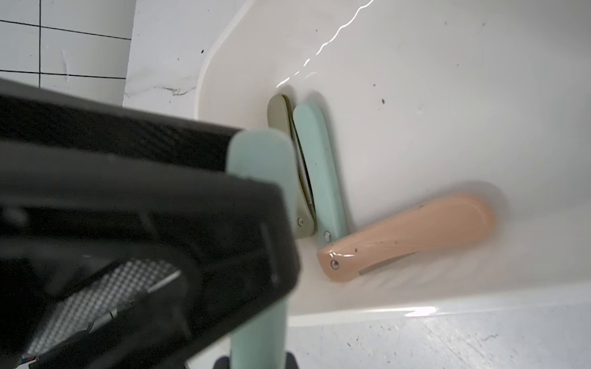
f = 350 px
Work out how far pixel 419,230 is from the camera's viewpoint. Answer in meters. Answer: About 0.191 meters from the camera.
Work out how far pixel 485,200 is from the camera's viewpoint. Answer in meters. Answer: About 0.181 meters from the camera.
Work out how far pixel 183,7 is from the camera's viewpoint. Answer in meters. Answer: About 0.354 meters from the camera.
Work out how far pixel 407,146 is from the camera's viewpoint. Answer in meters. Answer: About 0.205 meters from the camera.
Work out how far pixel 418,11 is from the camera's viewpoint. Answer in meters. Answer: About 0.193 meters from the camera.
Work out how far pixel 81,31 is from the camera's viewpoint. Answer in meters. Answer: About 0.462 meters from the camera.
